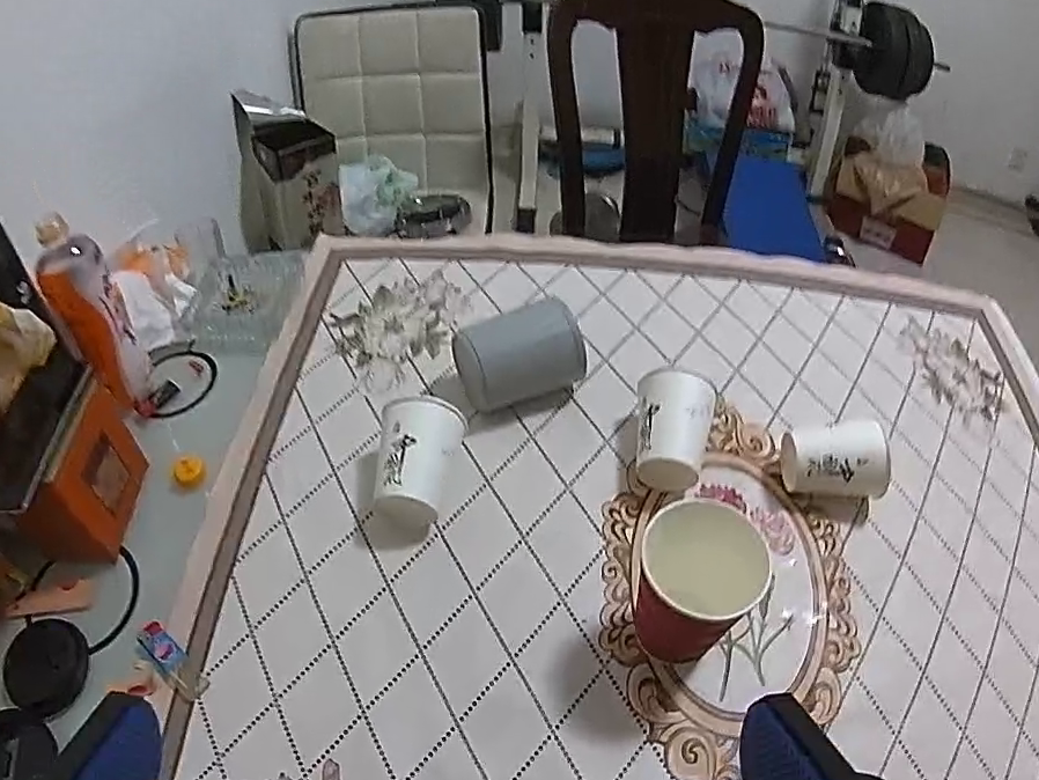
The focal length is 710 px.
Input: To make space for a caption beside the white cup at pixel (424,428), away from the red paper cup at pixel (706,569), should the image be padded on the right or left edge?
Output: left
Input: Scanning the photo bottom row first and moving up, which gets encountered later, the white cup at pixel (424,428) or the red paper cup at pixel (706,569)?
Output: the white cup
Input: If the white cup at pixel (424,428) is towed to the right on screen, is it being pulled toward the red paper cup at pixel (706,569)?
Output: yes
